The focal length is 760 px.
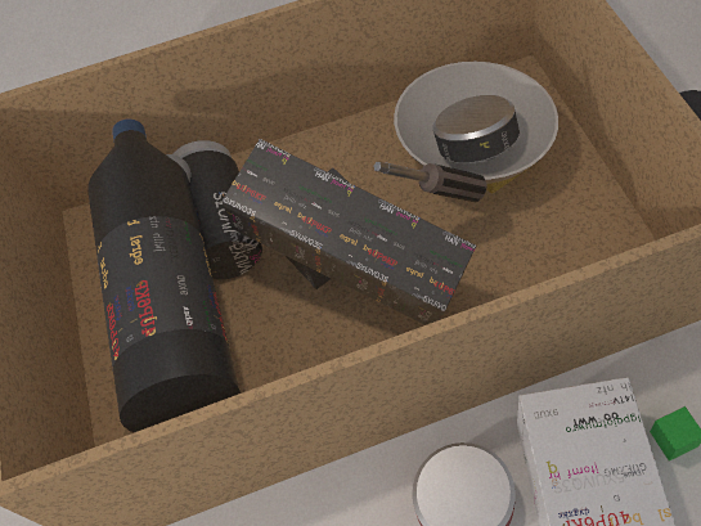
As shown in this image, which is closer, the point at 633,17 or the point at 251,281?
the point at 251,281

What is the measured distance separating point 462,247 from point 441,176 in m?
0.067

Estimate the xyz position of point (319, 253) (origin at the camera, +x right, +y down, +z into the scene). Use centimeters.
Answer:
(-2.6, -0.8, 65.3)

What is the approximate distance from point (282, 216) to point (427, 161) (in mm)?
198

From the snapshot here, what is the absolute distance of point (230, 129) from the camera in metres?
0.862

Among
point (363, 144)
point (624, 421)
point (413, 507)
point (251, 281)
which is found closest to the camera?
point (624, 421)

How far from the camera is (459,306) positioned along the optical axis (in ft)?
2.430

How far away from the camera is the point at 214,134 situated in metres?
0.861

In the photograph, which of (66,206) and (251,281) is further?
(66,206)

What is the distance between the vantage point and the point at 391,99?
898mm

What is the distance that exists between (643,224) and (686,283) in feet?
0.508

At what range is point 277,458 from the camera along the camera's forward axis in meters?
0.635

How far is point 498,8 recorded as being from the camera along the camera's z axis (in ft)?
2.734

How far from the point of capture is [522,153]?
776 mm

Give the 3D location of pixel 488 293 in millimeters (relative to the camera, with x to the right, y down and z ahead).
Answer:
(137, 31, 743)

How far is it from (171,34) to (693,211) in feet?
2.325

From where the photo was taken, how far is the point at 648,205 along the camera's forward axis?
28.89 inches

